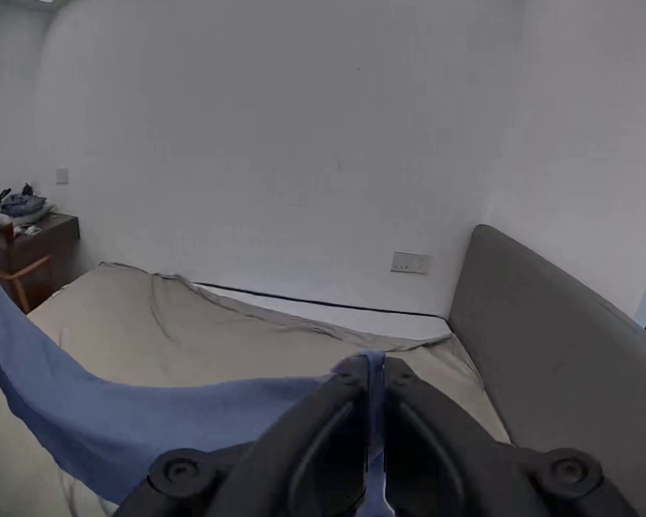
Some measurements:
Any idea how far pixel <274, 224> is from pixel <601, 199> in inches? Return JSON. -> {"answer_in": 48.0}
Any idea how far pixel <556, 224> is from pixel <415, 110> in inches? Return JSON. -> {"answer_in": 27.2}
Any idea how far pixel <179, 297> is from pixel <364, 89> in inches? Return JSON. -> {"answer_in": 47.8}
In this picture, how far from the camera is pixel <556, 224> in inches? Return JSON. -> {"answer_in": 25.9}
Okay, how far behind pixel <601, 199> does pixel <274, 224> sit in inches? Return JSON. -> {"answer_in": 28.1}
What's the distance from my viewpoint to pixel <373, 190> in inches? Return JSON. -> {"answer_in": 42.4}
Is pixel <179, 297> farther from the camera than pixel <364, 89>? Return JSON. -> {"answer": true}
